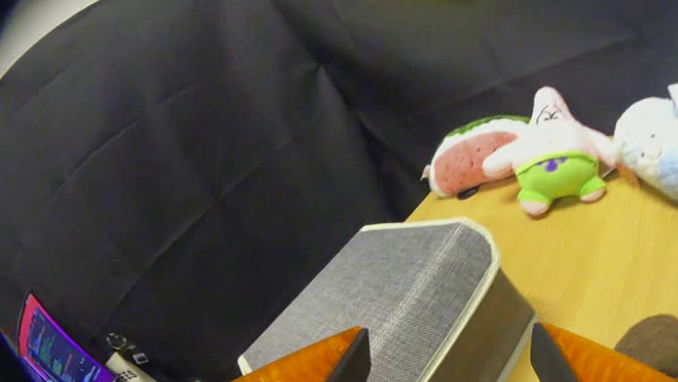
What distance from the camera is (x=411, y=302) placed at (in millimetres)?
238

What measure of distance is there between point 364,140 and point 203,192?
58.0 centimetres

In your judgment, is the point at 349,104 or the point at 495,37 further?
the point at 349,104

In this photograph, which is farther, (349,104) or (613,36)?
(349,104)

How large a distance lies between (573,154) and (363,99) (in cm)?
76.6

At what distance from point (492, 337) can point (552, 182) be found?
0.281 meters

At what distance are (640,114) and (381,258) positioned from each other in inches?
15.93

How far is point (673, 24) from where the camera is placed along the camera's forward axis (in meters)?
0.275

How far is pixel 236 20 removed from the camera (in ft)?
3.277

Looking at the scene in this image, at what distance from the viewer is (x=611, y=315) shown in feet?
0.756

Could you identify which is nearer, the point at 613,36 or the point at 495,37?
the point at 613,36

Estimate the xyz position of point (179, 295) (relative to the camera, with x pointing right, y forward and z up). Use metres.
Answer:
(-0.488, 0.848, -0.322)

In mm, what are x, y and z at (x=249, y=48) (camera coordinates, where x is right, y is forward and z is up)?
(-341, 1018, 532)

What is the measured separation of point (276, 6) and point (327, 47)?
329 millimetres

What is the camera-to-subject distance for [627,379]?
58 millimetres

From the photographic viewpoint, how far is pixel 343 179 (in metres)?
1.113

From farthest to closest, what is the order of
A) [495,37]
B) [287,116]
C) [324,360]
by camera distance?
[287,116], [495,37], [324,360]

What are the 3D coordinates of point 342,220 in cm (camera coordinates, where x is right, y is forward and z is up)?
(1.0, 109.5, -10.9)

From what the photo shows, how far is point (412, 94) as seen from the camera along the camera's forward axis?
0.876 m

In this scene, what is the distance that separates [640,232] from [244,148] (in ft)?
3.252

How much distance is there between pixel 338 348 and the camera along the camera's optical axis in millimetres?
123

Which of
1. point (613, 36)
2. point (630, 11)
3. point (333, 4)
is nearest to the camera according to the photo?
point (630, 11)

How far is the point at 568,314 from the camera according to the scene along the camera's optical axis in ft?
0.898
